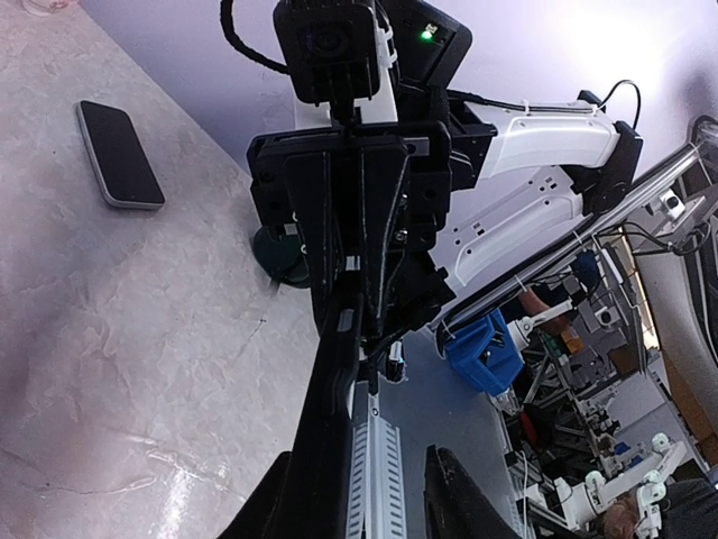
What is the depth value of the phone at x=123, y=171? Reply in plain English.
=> The phone at x=123, y=171 lies at roughly 0.325 m from the camera.
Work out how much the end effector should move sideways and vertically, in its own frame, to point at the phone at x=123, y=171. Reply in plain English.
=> To center the phone at x=123, y=171 on the tool axis, the gripper moves 0.226 m to the left and 0.029 m up.
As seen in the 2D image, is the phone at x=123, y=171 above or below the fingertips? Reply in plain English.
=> In the 2D image, the phone at x=123, y=171 is above the fingertips.
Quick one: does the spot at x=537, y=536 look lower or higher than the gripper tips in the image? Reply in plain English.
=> The spot at x=537, y=536 is lower in the image.
